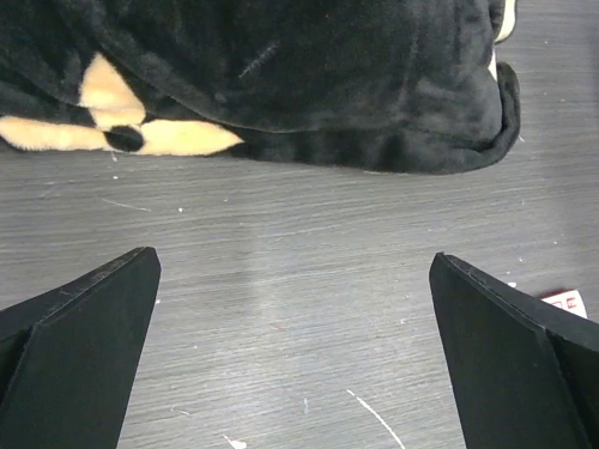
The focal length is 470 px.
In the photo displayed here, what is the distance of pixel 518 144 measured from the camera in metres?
0.459

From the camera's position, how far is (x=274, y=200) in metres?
0.394

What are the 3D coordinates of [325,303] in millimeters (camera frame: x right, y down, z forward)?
(21, 66, 395)

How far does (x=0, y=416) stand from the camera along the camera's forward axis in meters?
0.072

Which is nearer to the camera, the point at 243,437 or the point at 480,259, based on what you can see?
the point at 243,437

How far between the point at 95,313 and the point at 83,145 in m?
0.265

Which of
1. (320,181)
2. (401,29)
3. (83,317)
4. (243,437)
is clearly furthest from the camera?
(320,181)

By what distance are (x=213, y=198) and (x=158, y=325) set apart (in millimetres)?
107

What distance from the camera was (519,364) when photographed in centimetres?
9.2

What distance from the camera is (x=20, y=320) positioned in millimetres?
87

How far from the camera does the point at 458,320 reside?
0.125 m

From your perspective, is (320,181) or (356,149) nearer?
(356,149)

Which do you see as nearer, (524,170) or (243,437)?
(243,437)

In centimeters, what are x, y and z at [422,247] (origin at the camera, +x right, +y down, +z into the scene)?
(11.0, 2.0, 42.2)

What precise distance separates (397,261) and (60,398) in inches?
13.80

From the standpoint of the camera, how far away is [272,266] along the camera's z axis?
0.388m

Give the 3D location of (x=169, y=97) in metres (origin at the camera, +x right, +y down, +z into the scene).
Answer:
(-0.083, -0.081, 0.295)

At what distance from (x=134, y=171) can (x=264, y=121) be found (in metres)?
0.119

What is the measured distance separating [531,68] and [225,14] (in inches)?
14.23

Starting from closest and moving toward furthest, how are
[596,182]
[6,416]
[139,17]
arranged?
[6,416], [139,17], [596,182]

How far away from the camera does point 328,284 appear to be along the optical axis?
39.8 centimetres

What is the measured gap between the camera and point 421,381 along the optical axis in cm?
40.8

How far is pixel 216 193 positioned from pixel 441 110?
0.612 feet
